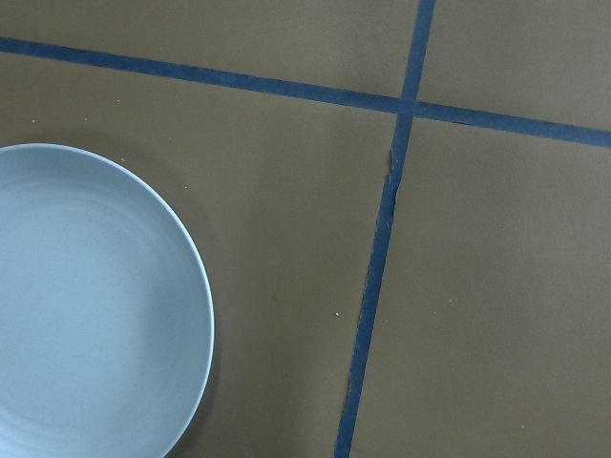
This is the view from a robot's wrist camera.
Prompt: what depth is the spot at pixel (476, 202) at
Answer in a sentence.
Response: Measured from the camera, the spot at pixel (476, 202) is 28.1 cm away.

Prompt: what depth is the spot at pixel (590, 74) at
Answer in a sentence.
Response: Measured from the camera, the spot at pixel (590, 74) is 27.6 cm away.

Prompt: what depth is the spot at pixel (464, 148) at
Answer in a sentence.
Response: Measured from the camera, the spot at pixel (464, 148) is 28.1 cm away.

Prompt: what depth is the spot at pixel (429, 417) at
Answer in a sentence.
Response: Measured from the camera, the spot at pixel (429, 417) is 28.4 cm away.

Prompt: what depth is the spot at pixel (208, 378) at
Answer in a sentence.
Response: Measured from the camera, the spot at pixel (208, 378) is 29.6 cm away.

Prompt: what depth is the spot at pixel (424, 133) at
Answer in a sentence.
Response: Measured from the camera, the spot at pixel (424, 133) is 28.3 cm away.

